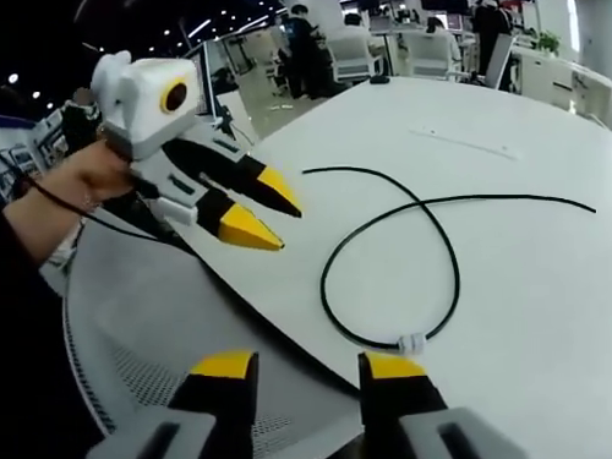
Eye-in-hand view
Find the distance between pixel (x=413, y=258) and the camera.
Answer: 35.0 cm.
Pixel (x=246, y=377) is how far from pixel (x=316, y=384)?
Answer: 21.9 cm.
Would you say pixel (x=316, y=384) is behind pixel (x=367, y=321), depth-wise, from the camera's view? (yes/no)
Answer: No.
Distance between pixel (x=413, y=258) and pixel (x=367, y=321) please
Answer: 11.5 cm.
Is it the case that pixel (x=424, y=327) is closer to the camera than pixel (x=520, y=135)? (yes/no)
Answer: Yes.
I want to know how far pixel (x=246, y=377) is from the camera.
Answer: 8.2 cm.
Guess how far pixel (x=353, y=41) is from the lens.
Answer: 213.5 cm.
